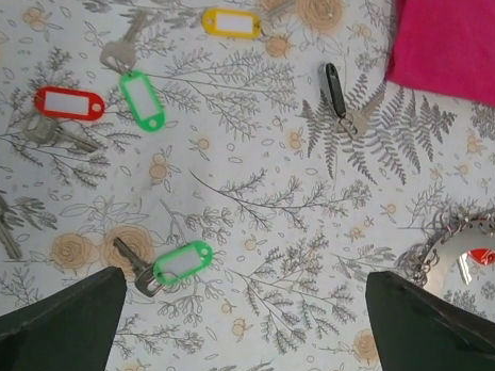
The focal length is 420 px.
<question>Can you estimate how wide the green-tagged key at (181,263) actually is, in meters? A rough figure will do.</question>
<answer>0.02 m or so.</answer>
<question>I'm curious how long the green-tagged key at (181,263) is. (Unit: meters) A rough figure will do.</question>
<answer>0.05 m end to end.</answer>
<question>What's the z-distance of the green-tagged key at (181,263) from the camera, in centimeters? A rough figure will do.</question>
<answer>Roughly 32 cm from the viewpoint.</answer>
